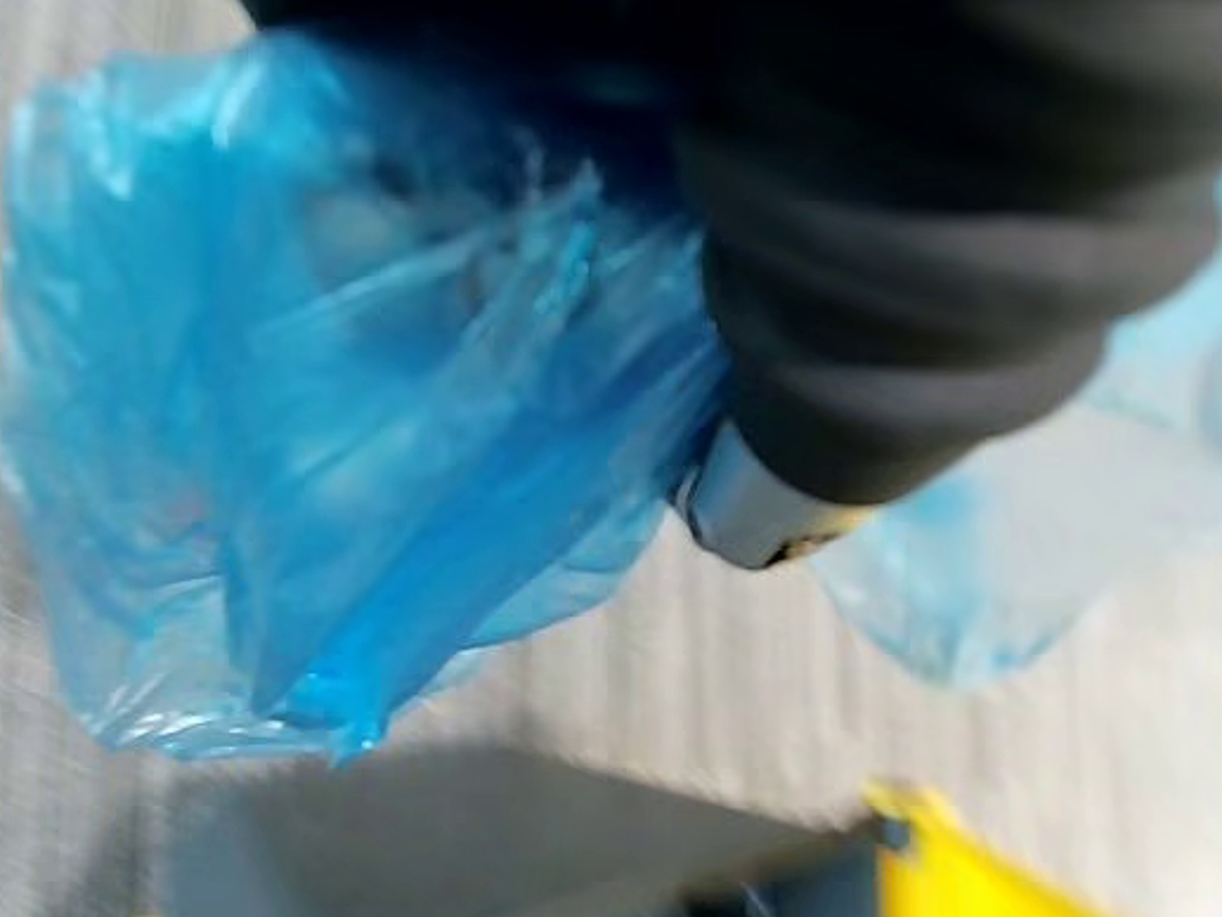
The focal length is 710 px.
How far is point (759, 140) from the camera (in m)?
0.06
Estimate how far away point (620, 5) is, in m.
0.07
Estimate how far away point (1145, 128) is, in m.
0.05
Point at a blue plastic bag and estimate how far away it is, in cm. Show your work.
Location: (358, 393)
Edges: (353, 58), (365, 746)
Size in the image = √((365 - 353)² + (746 - 58)²) = 688 px
True size ≈ 11.1 cm
Depth = focal length × true size / size in the image = 710 × 11.1 / 688 = 11.5 cm
